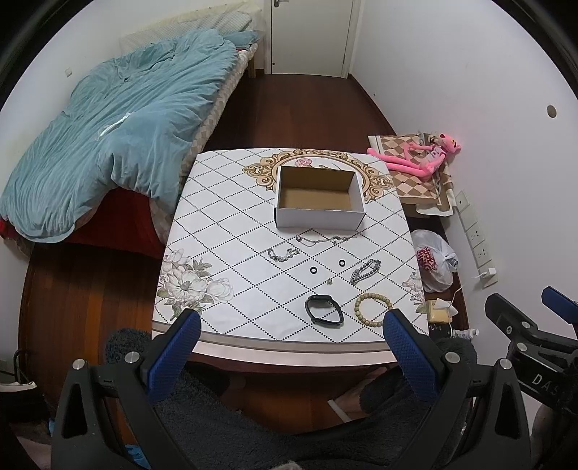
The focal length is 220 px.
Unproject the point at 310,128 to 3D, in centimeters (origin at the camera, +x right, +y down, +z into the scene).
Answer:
(13.8, -81.6, 138.5)

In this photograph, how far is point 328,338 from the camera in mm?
372

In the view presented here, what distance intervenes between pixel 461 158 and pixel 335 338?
3.172 ft

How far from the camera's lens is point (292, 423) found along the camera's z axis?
1.992 feet

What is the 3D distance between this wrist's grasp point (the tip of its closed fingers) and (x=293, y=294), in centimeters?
28.3

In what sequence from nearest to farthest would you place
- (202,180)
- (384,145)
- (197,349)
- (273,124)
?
1. (197,349)
2. (202,180)
3. (384,145)
4. (273,124)

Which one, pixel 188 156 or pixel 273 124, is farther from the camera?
pixel 273 124

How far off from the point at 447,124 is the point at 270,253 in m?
1.069

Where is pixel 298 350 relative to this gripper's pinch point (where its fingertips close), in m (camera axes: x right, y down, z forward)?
(0.014, 0.150, 0.230)

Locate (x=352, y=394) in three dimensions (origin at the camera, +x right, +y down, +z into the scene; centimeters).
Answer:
(20.0, 48.6, 58.7)

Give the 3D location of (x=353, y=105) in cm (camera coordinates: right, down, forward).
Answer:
(54.9, -122.1, 160.4)

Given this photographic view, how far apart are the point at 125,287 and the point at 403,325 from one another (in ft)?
3.630

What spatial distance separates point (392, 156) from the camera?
0.944 metres

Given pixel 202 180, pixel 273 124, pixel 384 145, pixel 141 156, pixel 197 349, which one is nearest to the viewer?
pixel 197 349

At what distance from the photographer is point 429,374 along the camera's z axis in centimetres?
6.2

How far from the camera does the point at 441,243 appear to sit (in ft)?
2.643

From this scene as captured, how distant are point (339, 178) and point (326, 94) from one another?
5.648 feet

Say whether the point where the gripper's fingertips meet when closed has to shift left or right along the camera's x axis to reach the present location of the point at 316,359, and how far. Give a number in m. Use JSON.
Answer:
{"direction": "right", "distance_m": 0.046}

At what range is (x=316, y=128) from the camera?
54.60 inches

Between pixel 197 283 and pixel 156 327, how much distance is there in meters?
0.129

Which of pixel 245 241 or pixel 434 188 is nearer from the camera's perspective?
pixel 245 241

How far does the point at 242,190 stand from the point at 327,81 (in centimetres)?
215.3

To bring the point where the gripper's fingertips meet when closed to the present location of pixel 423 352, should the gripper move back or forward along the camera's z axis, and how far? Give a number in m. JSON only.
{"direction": "back", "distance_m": 0.059}

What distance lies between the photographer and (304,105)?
154.9cm

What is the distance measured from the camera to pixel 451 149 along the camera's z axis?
0.745m

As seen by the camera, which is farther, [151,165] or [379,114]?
[379,114]

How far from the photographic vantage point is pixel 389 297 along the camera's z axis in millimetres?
409
